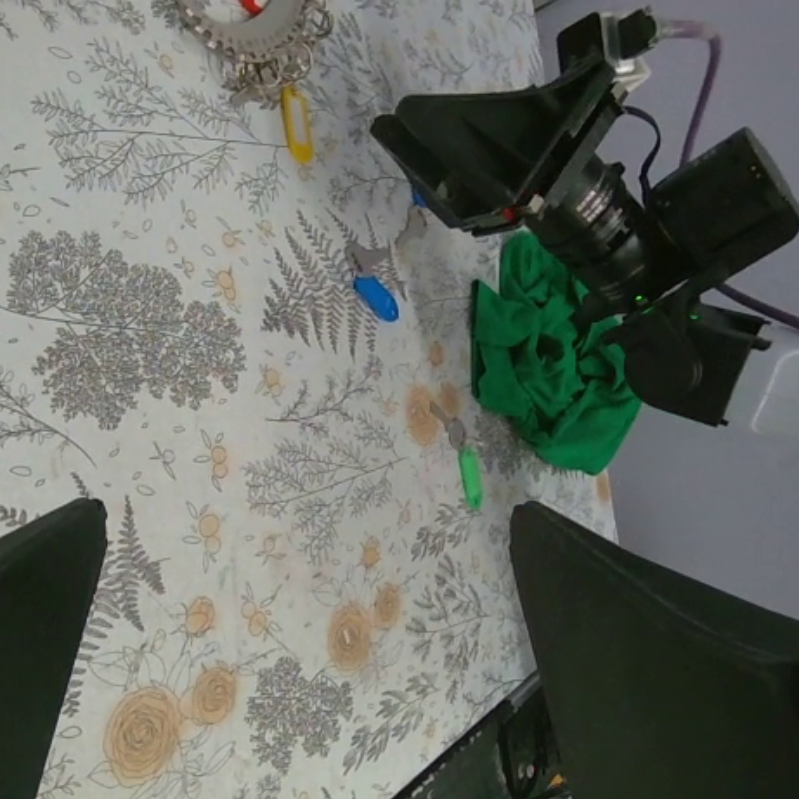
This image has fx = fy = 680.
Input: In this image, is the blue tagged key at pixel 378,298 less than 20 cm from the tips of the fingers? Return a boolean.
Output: False
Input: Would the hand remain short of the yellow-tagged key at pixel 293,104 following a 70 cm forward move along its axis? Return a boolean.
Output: False
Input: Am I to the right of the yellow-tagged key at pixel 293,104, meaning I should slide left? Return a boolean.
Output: True
